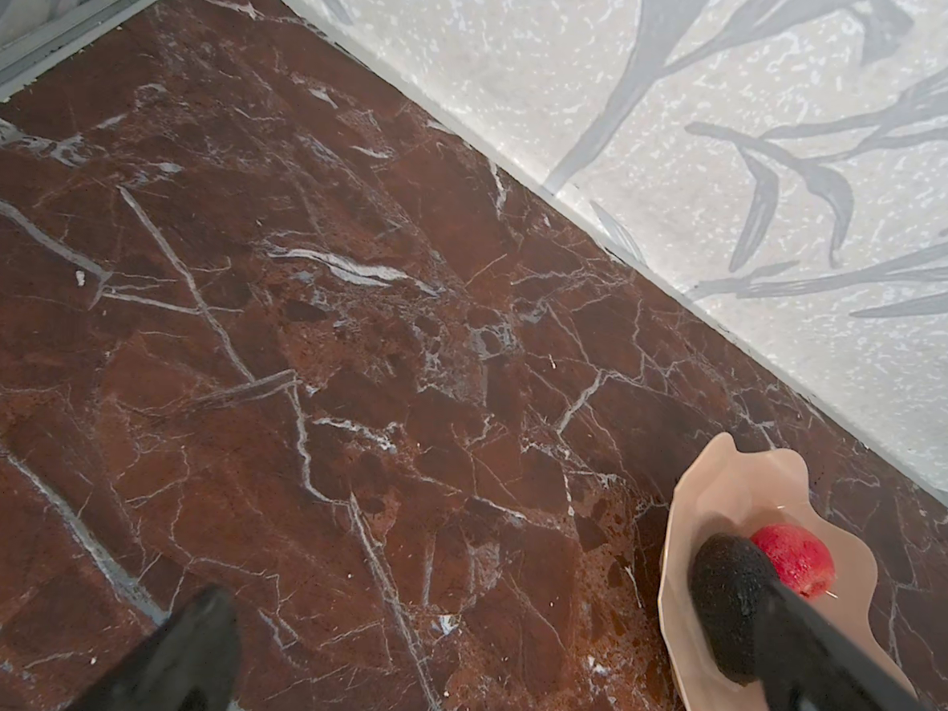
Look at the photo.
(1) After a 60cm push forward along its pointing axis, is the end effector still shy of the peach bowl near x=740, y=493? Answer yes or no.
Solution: No.
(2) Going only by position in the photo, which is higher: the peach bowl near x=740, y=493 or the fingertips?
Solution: The peach bowl near x=740, y=493 is higher in the photo.
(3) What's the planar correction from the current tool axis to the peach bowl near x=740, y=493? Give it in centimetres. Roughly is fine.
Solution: The sideways and vertical offset from the gripper's axis to the peach bowl near x=740, y=493 is 21cm to the right and 25cm down.
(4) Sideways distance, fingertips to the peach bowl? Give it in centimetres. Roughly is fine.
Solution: Measured sideways from the fingers, the position of the peach bowl is 21cm to the right.
